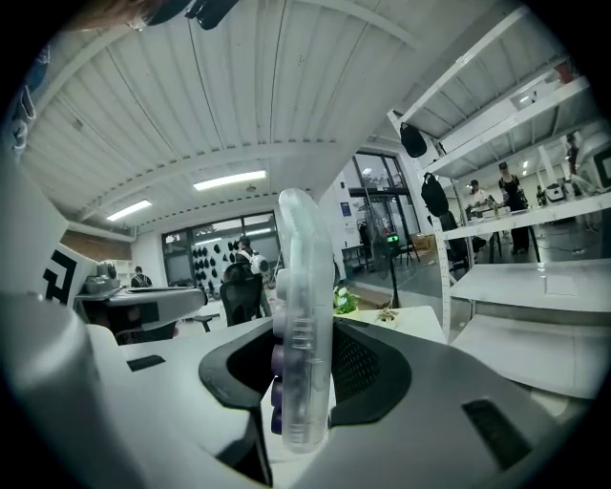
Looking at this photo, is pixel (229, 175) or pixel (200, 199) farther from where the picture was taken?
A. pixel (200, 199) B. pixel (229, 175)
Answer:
A
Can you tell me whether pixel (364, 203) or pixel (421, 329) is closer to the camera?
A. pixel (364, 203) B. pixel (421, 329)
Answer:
B
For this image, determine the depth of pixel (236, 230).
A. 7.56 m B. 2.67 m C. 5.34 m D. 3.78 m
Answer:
D
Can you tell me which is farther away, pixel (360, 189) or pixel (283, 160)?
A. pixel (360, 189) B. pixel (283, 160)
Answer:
A
